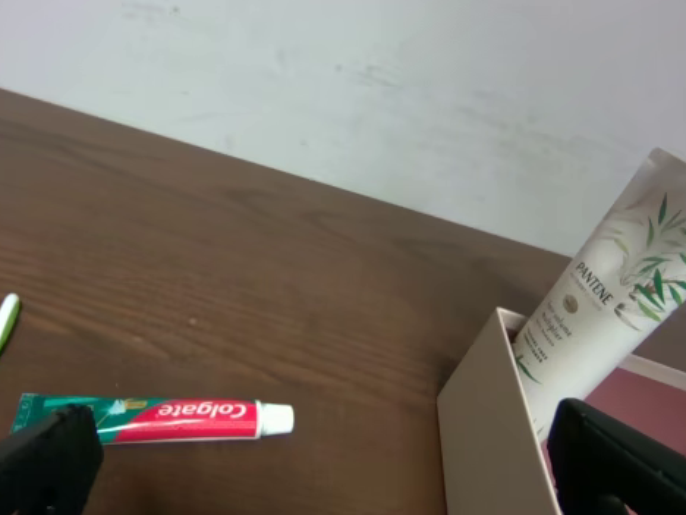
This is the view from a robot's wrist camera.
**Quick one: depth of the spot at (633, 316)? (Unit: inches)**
I'd say 9 in.

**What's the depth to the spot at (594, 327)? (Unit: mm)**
The spot at (594, 327) sits about 241 mm away.

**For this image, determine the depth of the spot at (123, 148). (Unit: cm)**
I'd estimate 52 cm.

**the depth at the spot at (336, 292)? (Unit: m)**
0.43 m or so.

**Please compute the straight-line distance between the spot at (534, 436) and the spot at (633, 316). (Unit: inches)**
I get 3 in.

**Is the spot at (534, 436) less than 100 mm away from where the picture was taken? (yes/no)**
no

